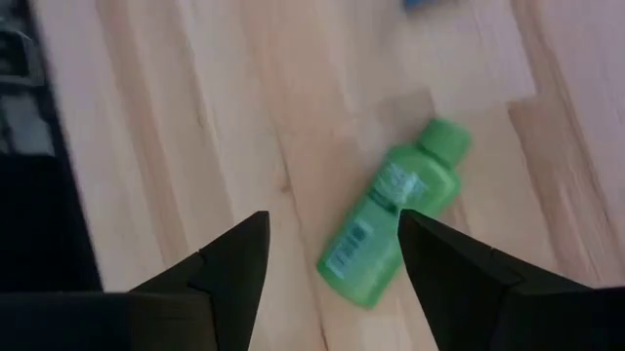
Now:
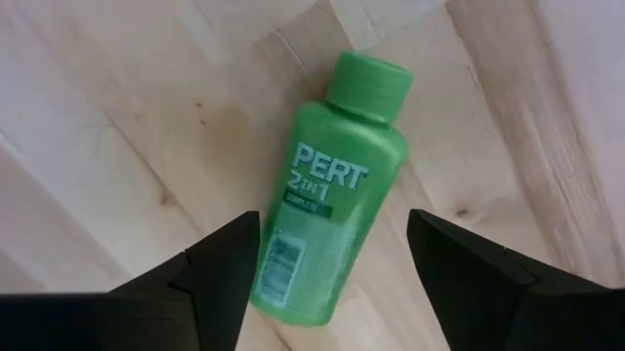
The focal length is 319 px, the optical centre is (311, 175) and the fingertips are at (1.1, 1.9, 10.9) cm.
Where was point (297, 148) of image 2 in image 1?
[387, 164]
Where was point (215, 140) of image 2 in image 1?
[333, 156]
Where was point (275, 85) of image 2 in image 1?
[382, 130]
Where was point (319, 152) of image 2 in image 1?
[401, 170]
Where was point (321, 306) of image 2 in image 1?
[371, 286]
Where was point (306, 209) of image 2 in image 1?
[381, 204]
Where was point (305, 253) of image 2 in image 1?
[369, 237]
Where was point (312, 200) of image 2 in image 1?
[387, 199]
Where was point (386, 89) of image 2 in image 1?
[452, 141]
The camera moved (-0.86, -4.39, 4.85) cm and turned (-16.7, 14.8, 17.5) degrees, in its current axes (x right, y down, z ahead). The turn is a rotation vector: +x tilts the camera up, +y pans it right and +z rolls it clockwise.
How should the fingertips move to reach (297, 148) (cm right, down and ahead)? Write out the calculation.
Same point in image 1: (387, 164)
Lens distortion: small
With the camera's turn undone = (387, 164) rotated by (16.7, -14.8, -17.5) degrees = (284, 59)
Parallax in y = 59 - 148 = -89 px
Pixels from centre = 59 - 175 = -116 px
Depth = (focal length * move down - pixels from centre * move ahead) / parallax = (319 * (-4.39) - (-116) * 4.85) / (-89) = (-1400.41 - (-562.6)) / (-89) = -837.81 / (-89) = 9.4 cm
Right of the camera = (x - centre x) * depth / focal length = (297 - 311) * 9.4 / 319 = -0.4 cm
Down from the camera = (y - centre y) * depth / focal length = (148 - 175) * 9.4 / 319 = -0.8 cm
From the fingertips = (right, down, depth) - fingertips = (-0.4, -0.8, 9.4) - (1.1, 1.9, 10.9) = (-1.5, -2.7, -1.5) cm
If I closed now, would that point be between the fingertips? no
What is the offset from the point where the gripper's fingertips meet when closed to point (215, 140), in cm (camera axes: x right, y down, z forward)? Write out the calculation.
Same point in image 1: (333, 156)
Lens distortion: small
With the camera's turn undone = (333, 156) rotated by (16.7, -14.8, -17.5) degrees = (227, 65)
Parallax in y = 65 - 140 = -75 px
Pixels from centre = 65 - 175 = -110 px
Depth = (focal length * move down - pixels from centre * move ahead) / parallax = (319 * (-4.39) - (-110) * 4.85) / (-75) = (-1400.41 - (-533.5)) / (-75) = -866.91 / (-75) = 11.6 cm
Right of the camera = (x - centre x) * depth / focal length = (215 - 311) * 11.6 / 319 = -3.5 cm
Down from the camera = (y - centre y) * depth / focal length = (140 - 175) * 11.6 / 319 = -1.3 cm
From the fingertips = (right, down, depth) - fingertips = (-3.5, -1.3, 11.6) - (1.1, 1.9, 10.9) = (-4.6, -3.2, 0.7) cm
If I closed now, would that point be between the fingertips? no
